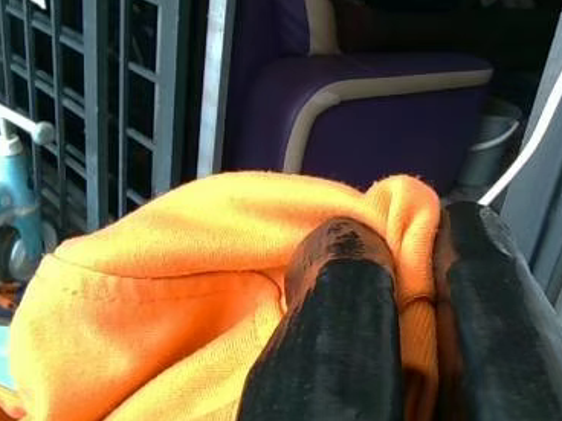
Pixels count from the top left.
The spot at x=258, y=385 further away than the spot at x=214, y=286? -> no
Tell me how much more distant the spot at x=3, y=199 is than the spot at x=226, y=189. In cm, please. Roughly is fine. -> 124 cm
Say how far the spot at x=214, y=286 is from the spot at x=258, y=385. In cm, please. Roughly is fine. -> 4 cm
